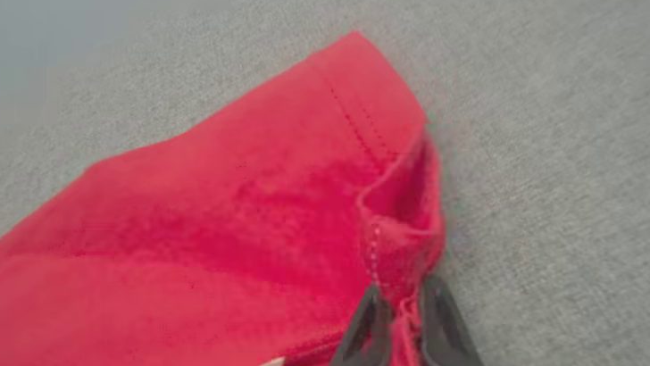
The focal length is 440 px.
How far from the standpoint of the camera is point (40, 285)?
14.3 centimetres

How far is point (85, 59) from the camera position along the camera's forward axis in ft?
0.935

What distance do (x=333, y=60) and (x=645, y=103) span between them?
83mm

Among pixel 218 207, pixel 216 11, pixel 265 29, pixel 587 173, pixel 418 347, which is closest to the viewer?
pixel 418 347

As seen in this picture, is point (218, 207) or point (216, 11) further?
point (216, 11)

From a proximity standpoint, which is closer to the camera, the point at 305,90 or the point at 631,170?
the point at 631,170

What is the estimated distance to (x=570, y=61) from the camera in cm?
11.7

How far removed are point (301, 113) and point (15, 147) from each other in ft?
0.640

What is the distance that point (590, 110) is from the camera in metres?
0.105

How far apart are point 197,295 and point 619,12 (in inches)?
5.43

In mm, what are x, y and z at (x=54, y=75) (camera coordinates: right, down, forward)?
(-154, -60, 293)

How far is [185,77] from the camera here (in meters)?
0.206

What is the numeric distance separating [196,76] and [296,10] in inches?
1.94

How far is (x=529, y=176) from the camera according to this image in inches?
4.07

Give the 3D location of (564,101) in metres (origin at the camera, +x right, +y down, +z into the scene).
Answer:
(0.062, -0.022, 0.111)

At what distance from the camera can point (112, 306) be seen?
0.418 feet

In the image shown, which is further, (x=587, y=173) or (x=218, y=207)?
(x=218, y=207)

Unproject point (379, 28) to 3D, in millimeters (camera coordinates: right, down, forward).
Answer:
(19, -53, 163)

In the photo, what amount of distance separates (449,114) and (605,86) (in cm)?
4.1

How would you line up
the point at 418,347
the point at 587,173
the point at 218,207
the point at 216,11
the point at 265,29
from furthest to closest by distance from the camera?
the point at 216,11
the point at 265,29
the point at 218,207
the point at 587,173
the point at 418,347

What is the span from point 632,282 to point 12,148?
283mm

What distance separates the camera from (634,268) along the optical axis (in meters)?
0.081

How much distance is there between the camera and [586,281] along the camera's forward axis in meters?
0.084
